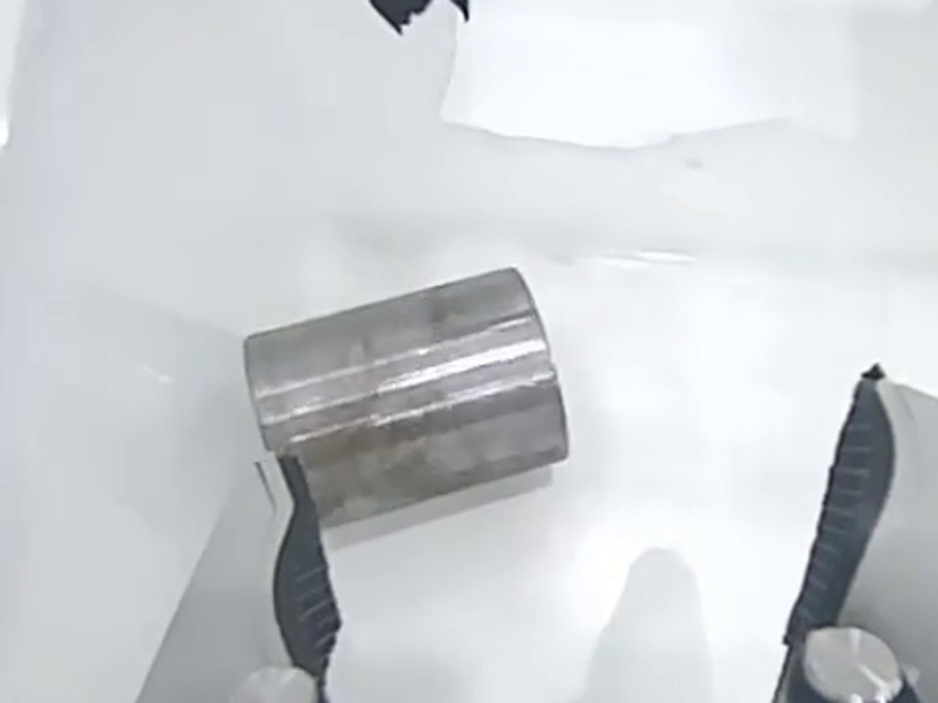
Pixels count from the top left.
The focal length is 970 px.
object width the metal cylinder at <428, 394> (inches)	1.4
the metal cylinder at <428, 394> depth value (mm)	169
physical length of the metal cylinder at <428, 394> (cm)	5.1
